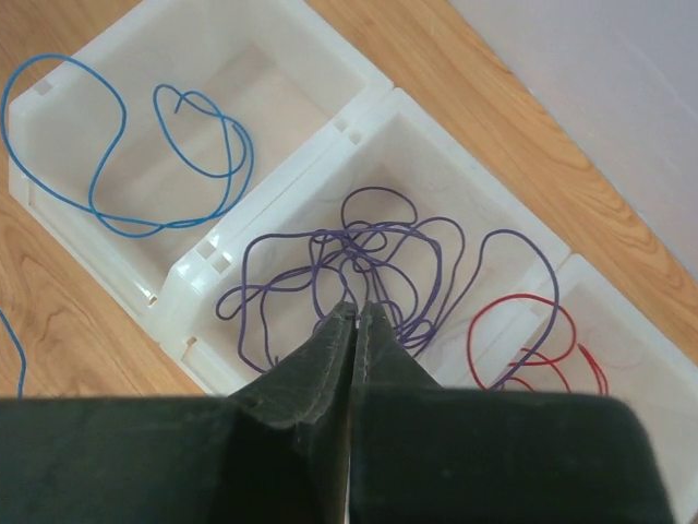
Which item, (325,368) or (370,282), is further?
(370,282)

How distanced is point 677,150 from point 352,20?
22.3 centimetres

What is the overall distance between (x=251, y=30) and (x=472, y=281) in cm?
21.0

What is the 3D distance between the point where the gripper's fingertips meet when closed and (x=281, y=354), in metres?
0.147

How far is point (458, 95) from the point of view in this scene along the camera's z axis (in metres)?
0.320

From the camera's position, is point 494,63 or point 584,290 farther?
point 494,63

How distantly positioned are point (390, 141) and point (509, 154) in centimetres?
10.7

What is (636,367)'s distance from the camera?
233 mm

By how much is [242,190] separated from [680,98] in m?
0.249

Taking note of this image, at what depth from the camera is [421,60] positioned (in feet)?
1.059

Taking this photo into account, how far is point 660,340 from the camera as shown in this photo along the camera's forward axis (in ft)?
0.712

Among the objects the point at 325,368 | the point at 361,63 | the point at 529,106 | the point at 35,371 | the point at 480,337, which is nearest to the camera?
the point at 325,368

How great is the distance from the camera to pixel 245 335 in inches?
11.24

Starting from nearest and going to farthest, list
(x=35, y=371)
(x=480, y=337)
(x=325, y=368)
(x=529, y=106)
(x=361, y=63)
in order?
(x=325, y=368) → (x=480, y=337) → (x=361, y=63) → (x=35, y=371) → (x=529, y=106)

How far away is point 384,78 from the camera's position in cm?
23.5

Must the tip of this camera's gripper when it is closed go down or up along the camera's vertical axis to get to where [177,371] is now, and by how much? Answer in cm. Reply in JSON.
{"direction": "down", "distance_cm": 4.9}

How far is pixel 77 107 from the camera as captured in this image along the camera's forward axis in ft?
0.794

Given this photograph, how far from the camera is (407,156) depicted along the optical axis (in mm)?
257

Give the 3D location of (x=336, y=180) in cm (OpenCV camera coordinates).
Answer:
(-0.6, -4.1, 23.7)

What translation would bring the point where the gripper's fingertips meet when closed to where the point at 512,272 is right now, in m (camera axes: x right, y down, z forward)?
(0.080, -0.012, 0.081)

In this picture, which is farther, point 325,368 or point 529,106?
point 529,106

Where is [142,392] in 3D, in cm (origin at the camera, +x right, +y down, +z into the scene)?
(-12.3, 7.8, 28.4)

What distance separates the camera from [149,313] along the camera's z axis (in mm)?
247

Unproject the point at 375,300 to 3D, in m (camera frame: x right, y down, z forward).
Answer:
(0.017, 0.024, 0.292)

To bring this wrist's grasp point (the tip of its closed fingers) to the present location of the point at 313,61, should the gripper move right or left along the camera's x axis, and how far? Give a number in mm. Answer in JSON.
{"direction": "left", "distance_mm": 21}
